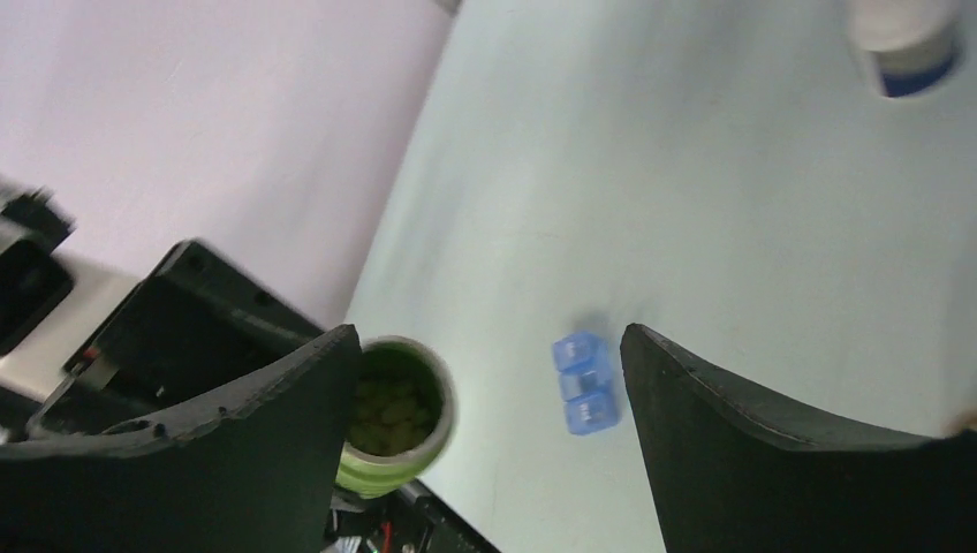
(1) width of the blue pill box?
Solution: Something like 5 cm.
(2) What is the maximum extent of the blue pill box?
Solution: I'd say 8 cm.
